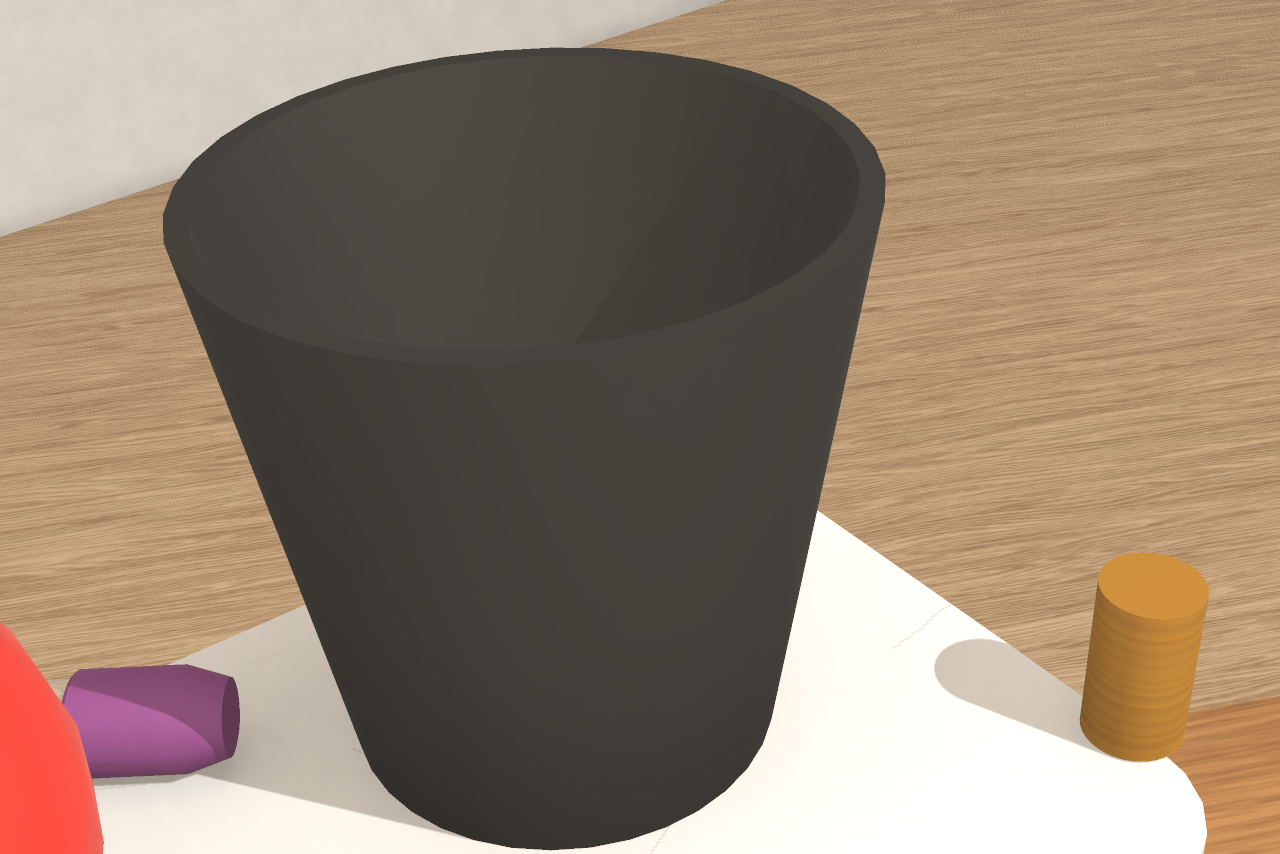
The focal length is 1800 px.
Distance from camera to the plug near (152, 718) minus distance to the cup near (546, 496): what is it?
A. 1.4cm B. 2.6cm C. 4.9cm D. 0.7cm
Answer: C
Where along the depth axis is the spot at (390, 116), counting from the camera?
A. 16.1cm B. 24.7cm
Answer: B
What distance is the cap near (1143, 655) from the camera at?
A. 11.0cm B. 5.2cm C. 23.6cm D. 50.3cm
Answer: C
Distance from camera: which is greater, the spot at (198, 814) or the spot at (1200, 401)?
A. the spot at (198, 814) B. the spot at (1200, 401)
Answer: B
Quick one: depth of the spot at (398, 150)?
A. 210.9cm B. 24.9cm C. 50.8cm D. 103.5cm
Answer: B
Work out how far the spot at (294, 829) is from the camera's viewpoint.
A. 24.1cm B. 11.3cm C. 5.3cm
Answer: A
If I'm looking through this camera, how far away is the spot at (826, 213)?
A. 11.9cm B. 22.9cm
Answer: B
